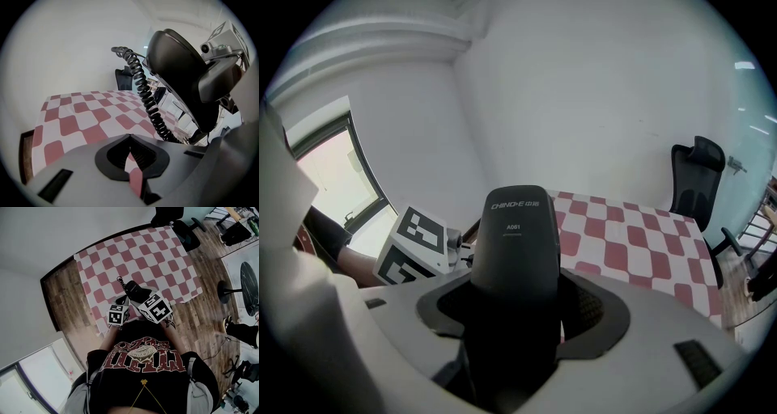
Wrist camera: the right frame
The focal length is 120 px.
The distance from the camera to the phone at x=514, y=234 is 89 millimeters.
Looking through the camera, the spot at x=461, y=178 is about 1228 millimeters away.
In this image, the depth of the spot at x=442, y=190 is roughly 1071 millimeters.
The spot at x=597, y=149 and the phone at x=514, y=234 are 988 millimeters apart.
Between the spot at x=530, y=265 and the spot at x=613, y=148, the greater distance from the camera belongs to the spot at x=613, y=148.
From where the picture was taken, the spot at x=510, y=200 is about 103 millimeters away.
Relative to the camera, the spot at x=597, y=149 sits at a depth of 761 millimeters.
